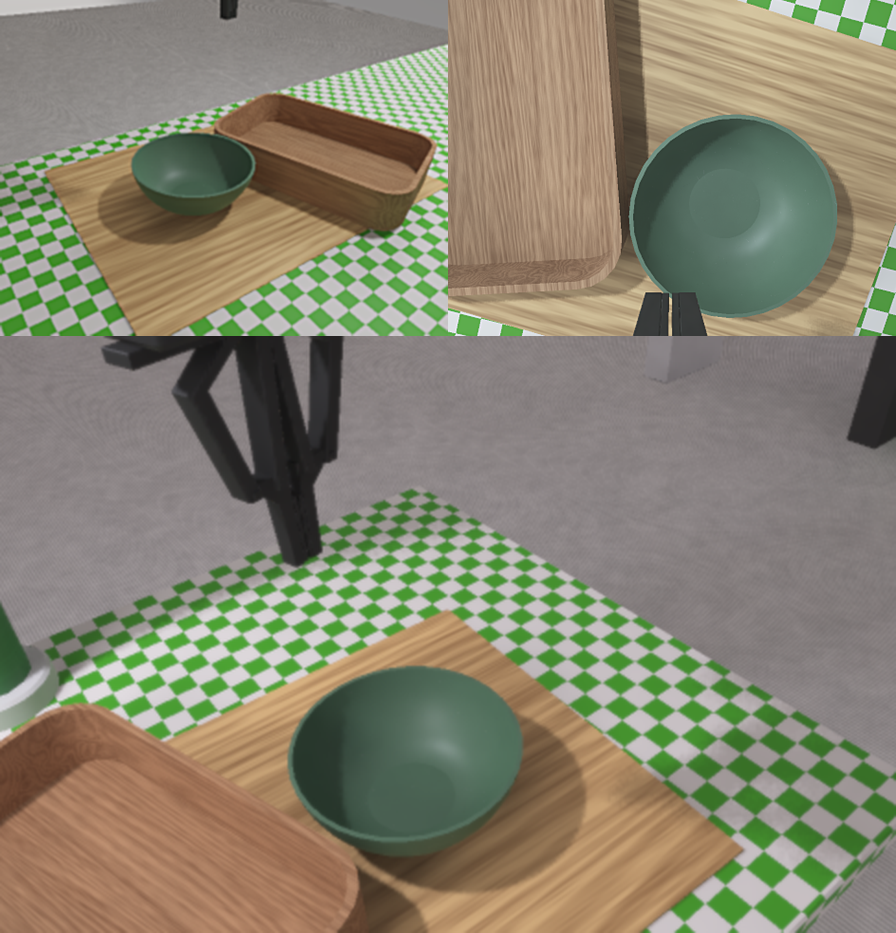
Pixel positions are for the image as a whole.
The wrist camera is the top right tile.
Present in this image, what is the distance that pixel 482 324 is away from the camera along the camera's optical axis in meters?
0.39

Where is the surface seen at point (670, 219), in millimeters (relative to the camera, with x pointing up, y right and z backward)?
(-44, -1, -364)

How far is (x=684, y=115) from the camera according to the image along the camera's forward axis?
36.4 cm

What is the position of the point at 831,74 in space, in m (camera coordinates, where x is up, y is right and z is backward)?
(0.078, 0.133, -0.359)

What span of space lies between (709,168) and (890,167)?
0.511ft

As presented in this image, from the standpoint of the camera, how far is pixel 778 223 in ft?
1.20

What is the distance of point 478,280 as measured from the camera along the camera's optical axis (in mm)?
339

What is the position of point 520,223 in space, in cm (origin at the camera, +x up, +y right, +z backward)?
(-4.8, -13.1, -37.4)

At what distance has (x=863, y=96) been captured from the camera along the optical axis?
36.1 cm

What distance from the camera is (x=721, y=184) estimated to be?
367 millimetres

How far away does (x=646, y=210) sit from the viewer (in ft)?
1.12

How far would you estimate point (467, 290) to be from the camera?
326 millimetres

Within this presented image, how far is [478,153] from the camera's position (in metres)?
0.37
